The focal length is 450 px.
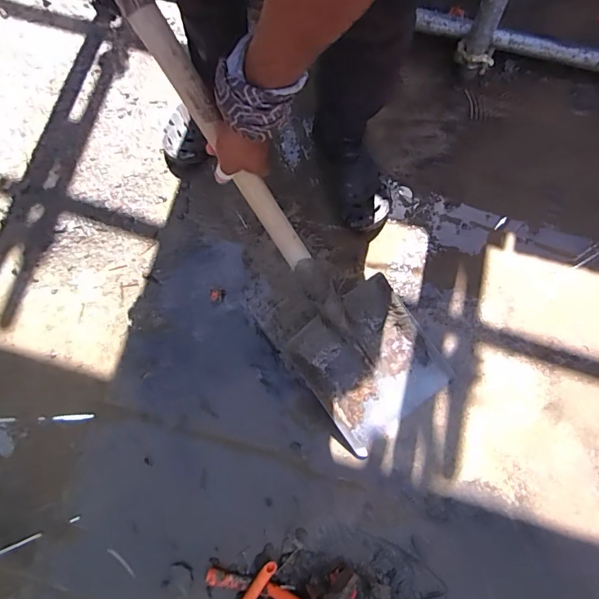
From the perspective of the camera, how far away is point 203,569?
0.841 metres

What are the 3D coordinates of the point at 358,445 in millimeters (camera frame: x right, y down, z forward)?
(114, 278, 863)

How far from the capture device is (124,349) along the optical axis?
0.966 meters

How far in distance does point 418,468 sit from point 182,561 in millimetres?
462

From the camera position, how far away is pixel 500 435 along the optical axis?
854mm

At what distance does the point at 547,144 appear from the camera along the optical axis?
98.8cm

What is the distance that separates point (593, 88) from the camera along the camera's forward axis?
3.283 ft

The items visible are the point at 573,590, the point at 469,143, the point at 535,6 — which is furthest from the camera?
the point at 535,6

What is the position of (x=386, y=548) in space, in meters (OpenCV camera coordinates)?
(0.160, 0.450, 0.818)

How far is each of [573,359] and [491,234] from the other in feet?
0.994

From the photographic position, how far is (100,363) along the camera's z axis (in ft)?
3.151

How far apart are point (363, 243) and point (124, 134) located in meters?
0.631

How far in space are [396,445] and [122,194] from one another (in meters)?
0.809

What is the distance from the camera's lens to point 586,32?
1069 millimetres

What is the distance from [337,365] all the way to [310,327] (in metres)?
0.096

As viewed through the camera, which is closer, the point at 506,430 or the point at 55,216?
the point at 506,430

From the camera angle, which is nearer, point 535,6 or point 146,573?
point 146,573

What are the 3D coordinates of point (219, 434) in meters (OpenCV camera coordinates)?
(-0.151, 0.259, 0.890)

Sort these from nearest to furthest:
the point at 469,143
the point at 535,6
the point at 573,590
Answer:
the point at 573,590 < the point at 469,143 < the point at 535,6

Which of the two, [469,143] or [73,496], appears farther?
[469,143]

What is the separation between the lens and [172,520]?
2.849 feet

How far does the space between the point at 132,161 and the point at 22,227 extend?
0.924 feet

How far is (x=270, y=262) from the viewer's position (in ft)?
3.193
